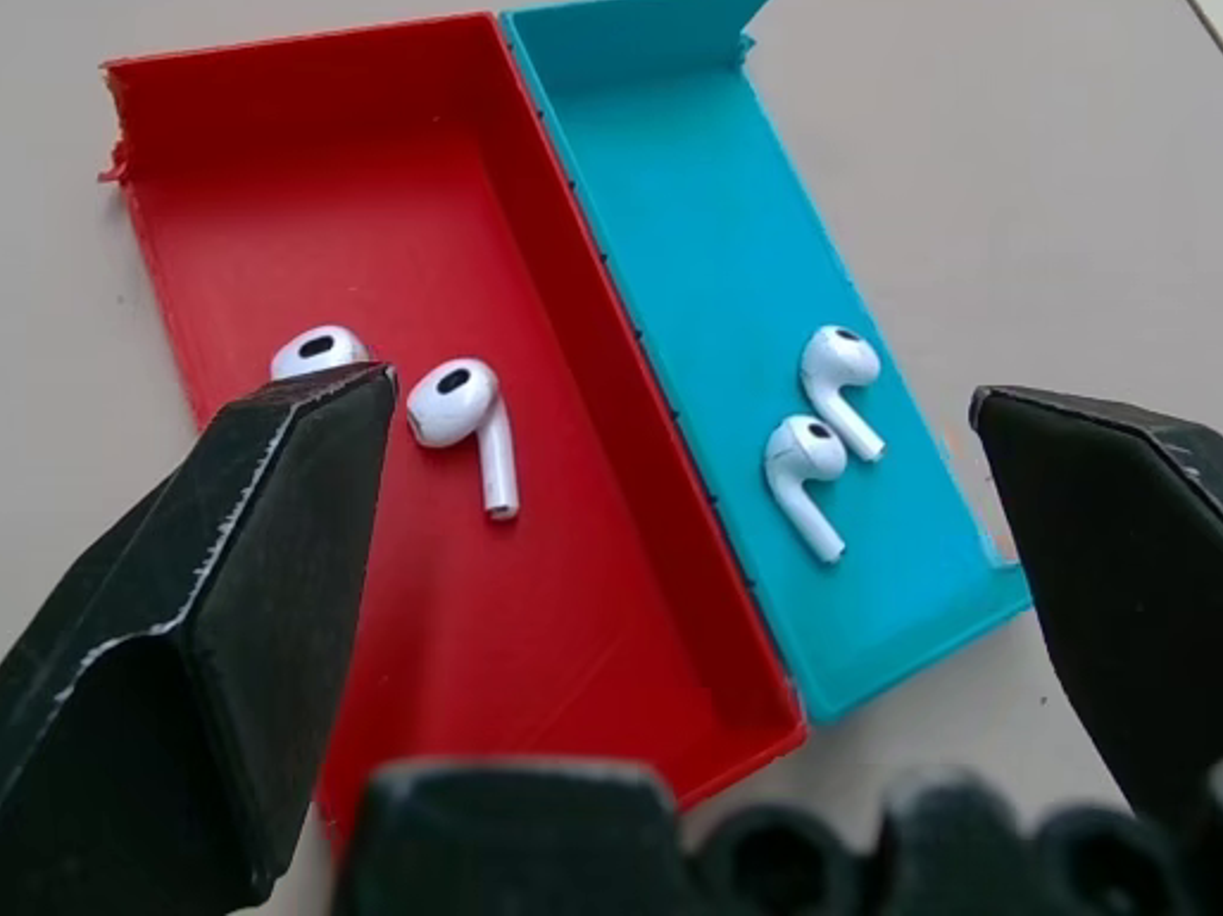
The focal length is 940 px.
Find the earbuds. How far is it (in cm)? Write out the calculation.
Position in the image: (814, 441)
Endpoints: (802, 540), (808, 416)
Size in pixels = √((808 - 802)² + (540 - 416)²) = 124 px
Actual size ≈ 2.5 cm
Depth = focal length · actual size / size in pixels = 940 · 2.5 / 124 = 19.0 cm
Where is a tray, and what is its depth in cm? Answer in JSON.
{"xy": [586, 393], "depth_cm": 18.6}
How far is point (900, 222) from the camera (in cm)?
23.9
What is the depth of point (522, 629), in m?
0.168
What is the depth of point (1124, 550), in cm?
7.8
